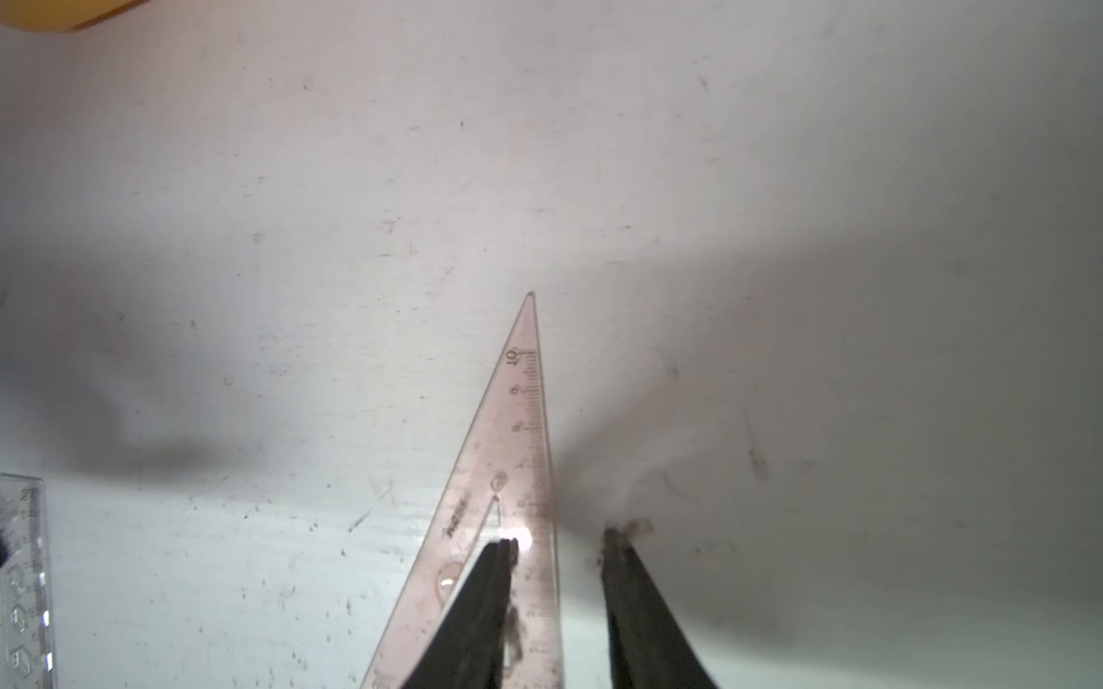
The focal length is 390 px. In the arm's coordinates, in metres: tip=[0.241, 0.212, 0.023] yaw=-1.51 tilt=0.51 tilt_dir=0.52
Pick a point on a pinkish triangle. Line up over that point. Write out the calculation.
Pinkish triangle: at (512, 453)
Spot straight below the gripper: (567, 528)
Offset right in the picture ≈ -0.017 m
Offset up in the picture ≈ 0.019 m
Picture right, in the arm's axes = (cos(yaw), sin(yaw)) = (cos(-1.51), sin(-1.51)) = (0.061, -0.998)
Picture up, in the arm's axes = (-sin(yaw), cos(yaw)) = (0.998, 0.061)
Move = offset right × picture right + offset up × picture up = -0.017 × (0.061, -0.998) + 0.019 × (0.998, 0.061) = (0.018, 0.018) m
Target = tip + move = (0.241, 0.212) + (0.018, 0.018) = (0.259, 0.230) m
Length of the move = √(0.018² + 0.018²) = 0.025 m
Lined up already (within 0.02 m)? 0.025 ≥ 0.02, so no
